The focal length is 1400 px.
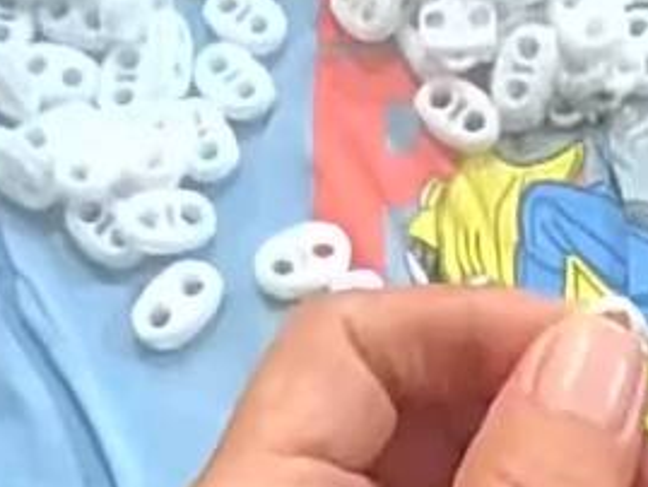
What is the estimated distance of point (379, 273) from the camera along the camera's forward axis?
32.6 centimetres

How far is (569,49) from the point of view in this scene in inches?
13.01

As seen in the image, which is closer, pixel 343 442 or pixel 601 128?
pixel 343 442

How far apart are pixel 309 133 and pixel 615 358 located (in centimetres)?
15.7

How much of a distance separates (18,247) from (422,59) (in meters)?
0.106

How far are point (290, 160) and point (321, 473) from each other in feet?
0.496

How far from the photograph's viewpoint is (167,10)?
35.5 centimetres

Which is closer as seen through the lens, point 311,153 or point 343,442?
point 343,442

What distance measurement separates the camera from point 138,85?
1.146ft

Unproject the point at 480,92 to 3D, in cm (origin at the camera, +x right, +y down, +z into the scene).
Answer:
(3.8, -3.6, 33.5)

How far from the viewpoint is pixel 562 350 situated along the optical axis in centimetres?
20.0

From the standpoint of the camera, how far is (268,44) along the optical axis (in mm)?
352

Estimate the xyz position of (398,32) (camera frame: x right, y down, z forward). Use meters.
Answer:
(0.018, -0.052, 0.345)

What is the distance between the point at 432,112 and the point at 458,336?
0.139 meters

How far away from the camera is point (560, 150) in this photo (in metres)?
0.335

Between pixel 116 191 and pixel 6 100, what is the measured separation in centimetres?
4.1

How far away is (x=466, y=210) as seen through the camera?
33.1 centimetres

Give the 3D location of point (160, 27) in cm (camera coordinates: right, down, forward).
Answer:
(-4.0, -5.3, 35.3)

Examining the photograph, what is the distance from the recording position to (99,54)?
1.162 feet

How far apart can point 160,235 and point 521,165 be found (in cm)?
8.7
